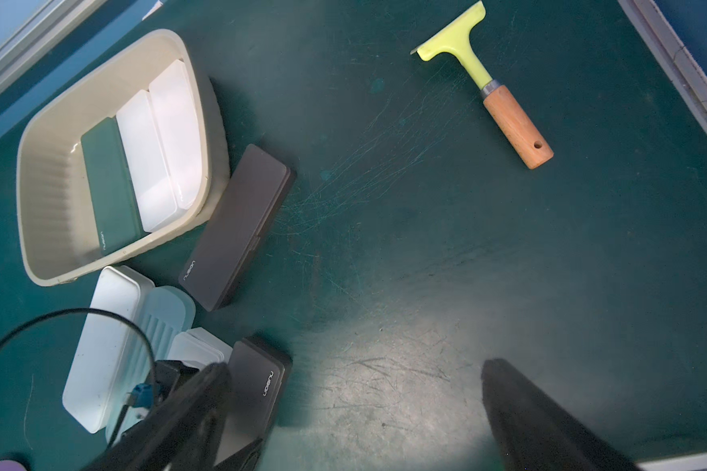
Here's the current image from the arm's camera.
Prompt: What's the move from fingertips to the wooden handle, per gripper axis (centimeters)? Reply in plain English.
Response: The arm brings its fingertips to the wooden handle by translating the gripper 16.5 cm to the right, 4.6 cm up and 20.4 cm forward.

